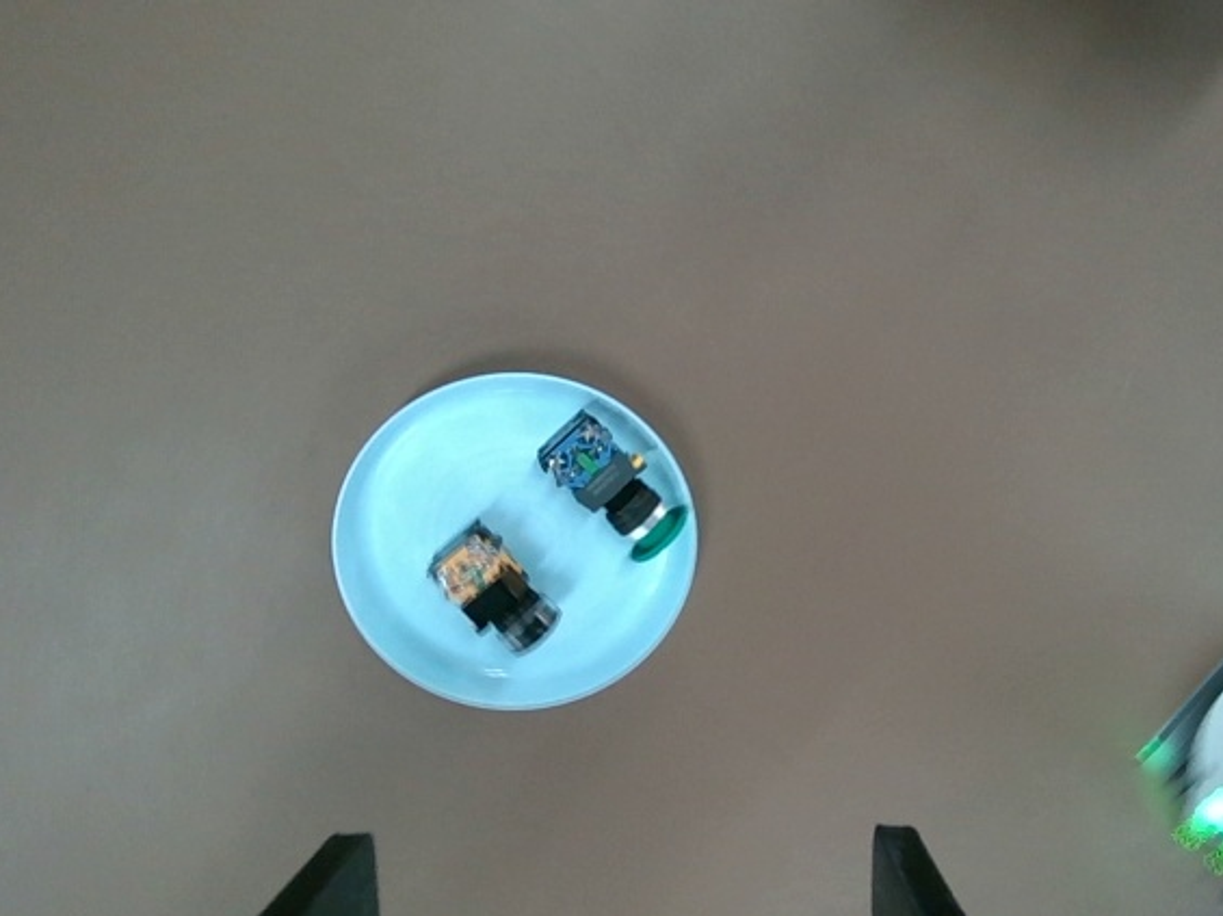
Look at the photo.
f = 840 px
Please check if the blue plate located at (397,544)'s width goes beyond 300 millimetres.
no
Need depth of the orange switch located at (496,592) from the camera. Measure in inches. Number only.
16.8
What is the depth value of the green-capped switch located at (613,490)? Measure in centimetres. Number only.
42.0
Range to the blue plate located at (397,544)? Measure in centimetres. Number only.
44.0
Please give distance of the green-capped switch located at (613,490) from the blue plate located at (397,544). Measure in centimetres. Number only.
12.0
